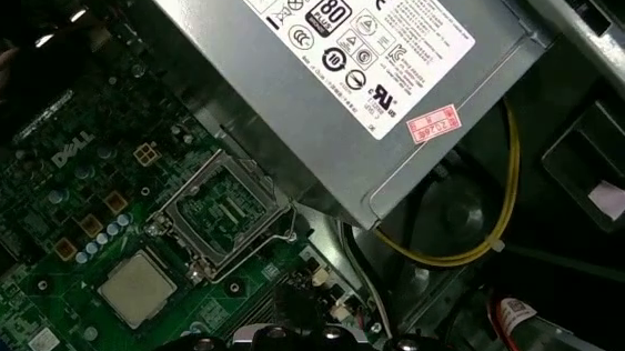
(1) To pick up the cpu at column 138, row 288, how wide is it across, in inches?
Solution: 1.3 inches
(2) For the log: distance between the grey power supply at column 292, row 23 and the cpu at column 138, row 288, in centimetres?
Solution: 18.3 centimetres
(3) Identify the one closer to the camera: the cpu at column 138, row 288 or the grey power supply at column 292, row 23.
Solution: The grey power supply
